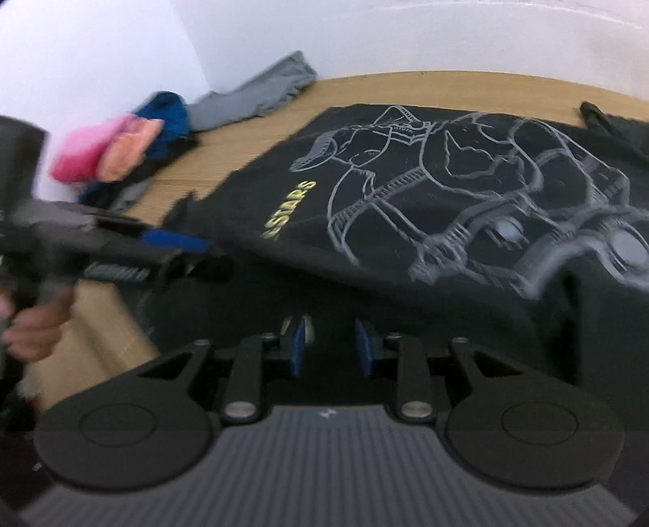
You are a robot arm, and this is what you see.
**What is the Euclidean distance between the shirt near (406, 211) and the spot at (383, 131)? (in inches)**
7 in

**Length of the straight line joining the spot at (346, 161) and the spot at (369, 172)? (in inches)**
2 in

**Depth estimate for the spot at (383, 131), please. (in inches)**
13 in

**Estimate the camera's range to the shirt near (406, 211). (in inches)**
8 in

